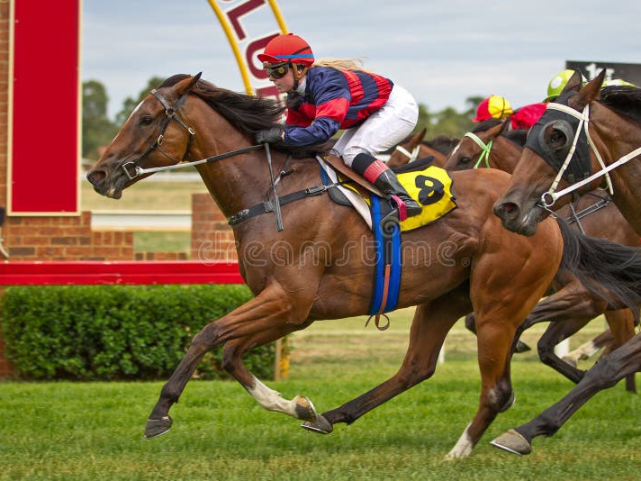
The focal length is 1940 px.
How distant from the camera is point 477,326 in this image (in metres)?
10.9

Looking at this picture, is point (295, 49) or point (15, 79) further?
point (15, 79)

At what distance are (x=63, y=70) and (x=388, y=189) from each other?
8713mm

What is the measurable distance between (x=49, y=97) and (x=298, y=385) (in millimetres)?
4670

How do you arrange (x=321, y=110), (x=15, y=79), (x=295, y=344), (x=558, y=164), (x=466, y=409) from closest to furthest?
(x=558, y=164) → (x=321, y=110) → (x=466, y=409) → (x=15, y=79) → (x=295, y=344)

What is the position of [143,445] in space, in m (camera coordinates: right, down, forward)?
(-0.98, 1.14, 10.82)

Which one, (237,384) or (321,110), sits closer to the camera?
(321,110)

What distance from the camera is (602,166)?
344 inches

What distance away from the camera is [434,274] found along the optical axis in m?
10.7

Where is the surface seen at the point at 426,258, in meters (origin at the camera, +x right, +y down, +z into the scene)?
(0.58, 0.10, 10.69)

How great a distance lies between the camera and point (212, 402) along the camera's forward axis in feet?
45.1

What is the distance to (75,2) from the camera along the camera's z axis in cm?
1870

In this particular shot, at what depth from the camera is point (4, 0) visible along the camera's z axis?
718 inches

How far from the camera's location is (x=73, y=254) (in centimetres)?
1894

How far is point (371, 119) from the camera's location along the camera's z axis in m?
11.1

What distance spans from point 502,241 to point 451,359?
9.85m

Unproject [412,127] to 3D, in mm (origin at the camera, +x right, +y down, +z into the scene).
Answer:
(544, -666, 11442)

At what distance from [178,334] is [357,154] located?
18.8 ft

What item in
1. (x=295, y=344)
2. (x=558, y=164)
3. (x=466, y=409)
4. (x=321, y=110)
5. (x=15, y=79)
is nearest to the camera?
(x=558, y=164)

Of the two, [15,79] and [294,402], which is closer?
[294,402]

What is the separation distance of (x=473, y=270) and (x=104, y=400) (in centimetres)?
378

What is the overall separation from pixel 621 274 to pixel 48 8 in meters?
8.22

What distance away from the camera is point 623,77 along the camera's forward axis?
18.5 meters
